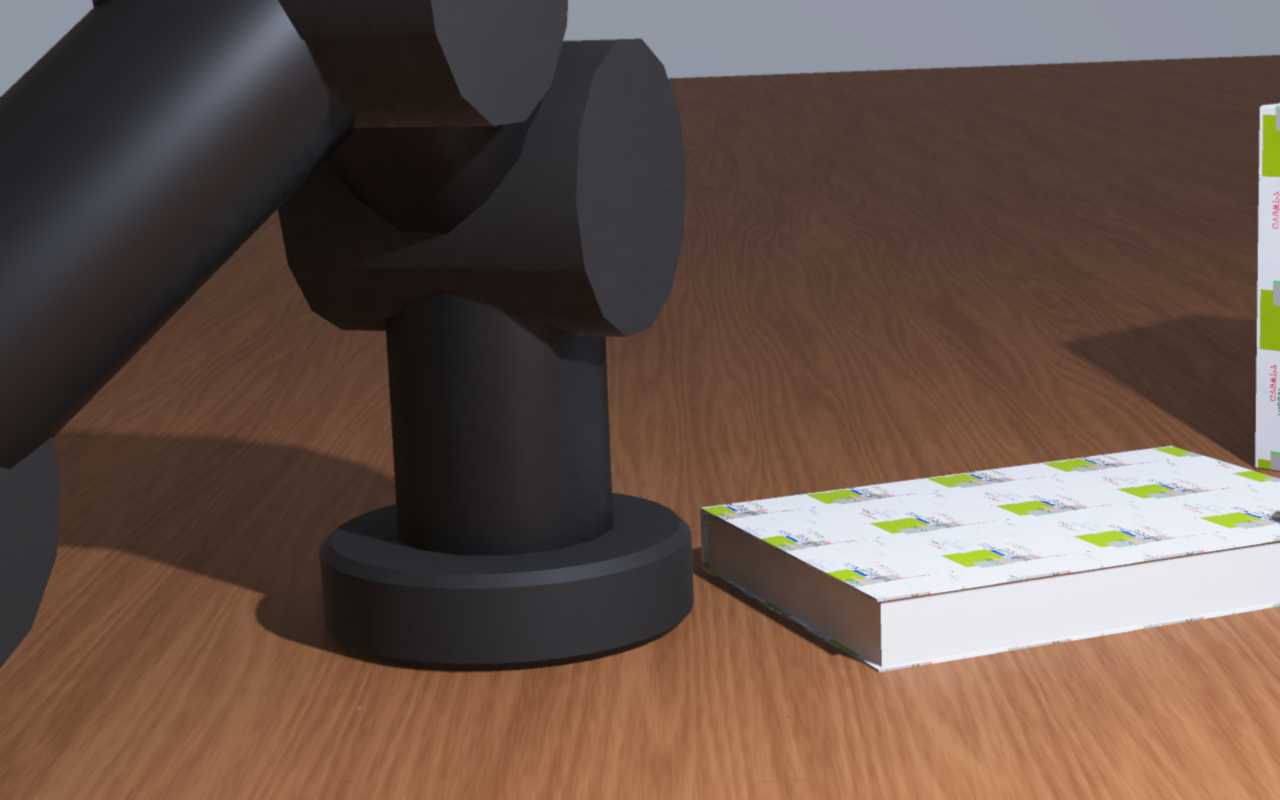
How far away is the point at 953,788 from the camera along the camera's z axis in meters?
0.65

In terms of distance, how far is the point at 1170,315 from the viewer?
58.78 inches

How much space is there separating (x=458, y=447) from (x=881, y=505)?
18.8 centimetres

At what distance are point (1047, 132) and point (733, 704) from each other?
252.6 centimetres

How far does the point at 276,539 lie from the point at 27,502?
31.9 cm

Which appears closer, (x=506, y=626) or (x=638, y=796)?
(x=638, y=796)

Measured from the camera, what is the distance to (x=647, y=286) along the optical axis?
80.5cm

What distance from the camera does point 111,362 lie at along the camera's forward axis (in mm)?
660

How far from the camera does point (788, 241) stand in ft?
6.52

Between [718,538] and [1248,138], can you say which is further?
[1248,138]

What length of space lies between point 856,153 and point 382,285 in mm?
2182

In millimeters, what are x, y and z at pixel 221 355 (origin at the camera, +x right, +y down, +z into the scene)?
(-278, -30, 1481)

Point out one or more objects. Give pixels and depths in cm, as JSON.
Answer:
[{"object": "book", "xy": [1007, 554], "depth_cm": 80.4}]

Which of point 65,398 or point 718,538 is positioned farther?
point 718,538

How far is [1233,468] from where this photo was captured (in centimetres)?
92.5

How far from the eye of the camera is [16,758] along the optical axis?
0.71 meters

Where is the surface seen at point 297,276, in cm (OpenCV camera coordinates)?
(-12.2, -4.4, 79.6)

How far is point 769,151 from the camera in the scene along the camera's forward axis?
3006mm
